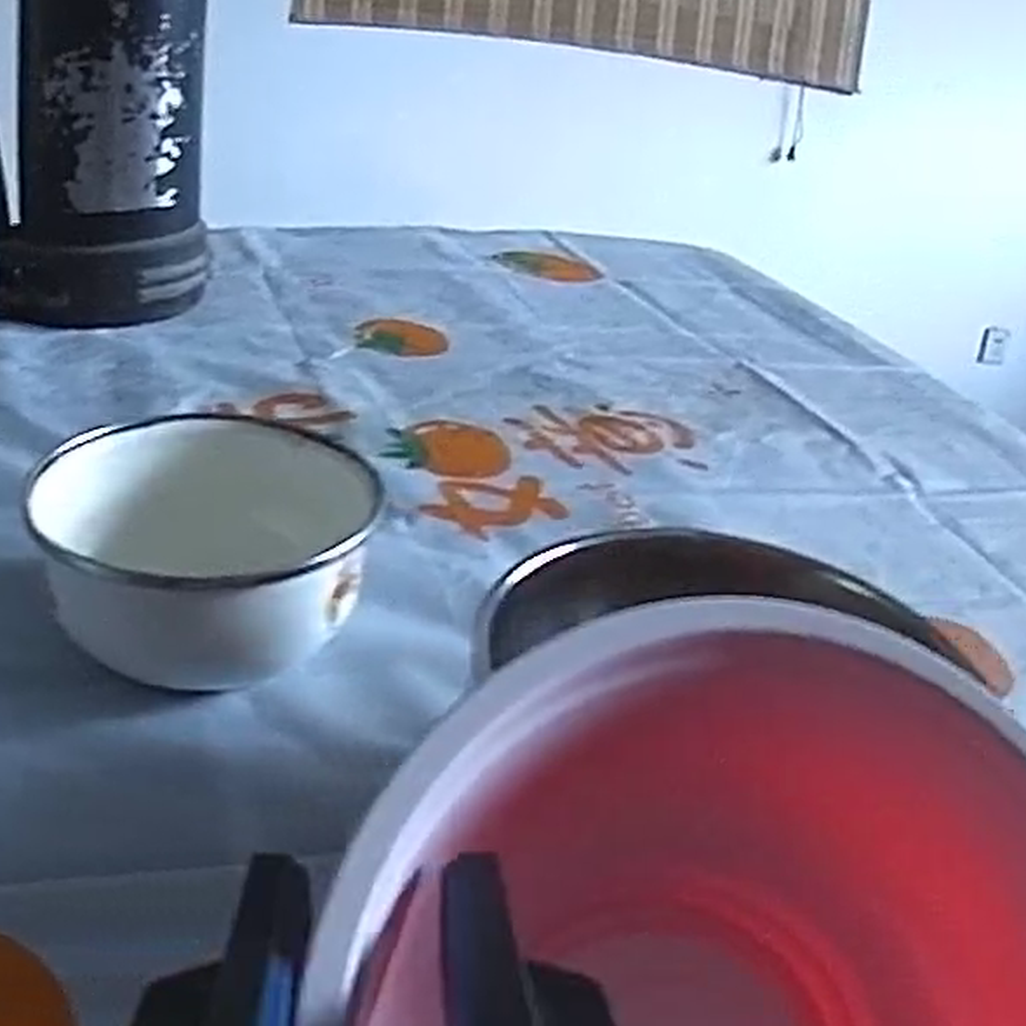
1. Looking at the picture, what's the actual width of the enamel bowl? Tell me briefly.
8.8 cm or so.
